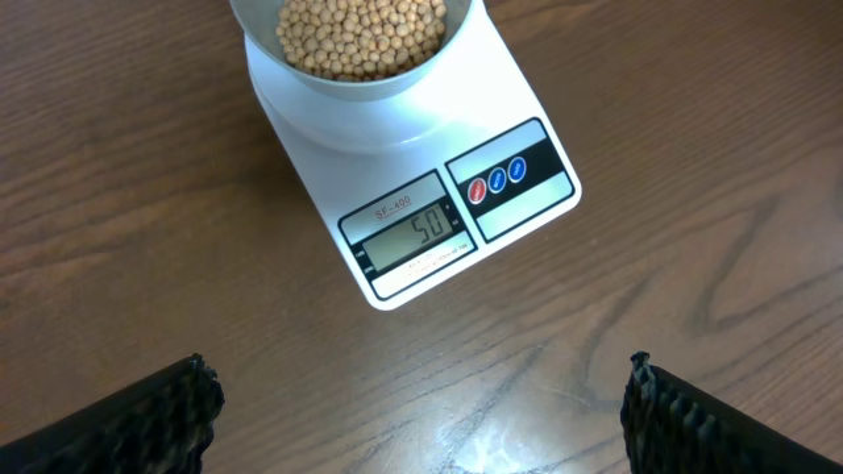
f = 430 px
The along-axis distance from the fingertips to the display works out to 6.4 in.
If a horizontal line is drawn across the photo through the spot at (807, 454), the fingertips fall above it.
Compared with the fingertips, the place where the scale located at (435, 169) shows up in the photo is higher.
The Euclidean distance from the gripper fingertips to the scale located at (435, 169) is 7.1 in.
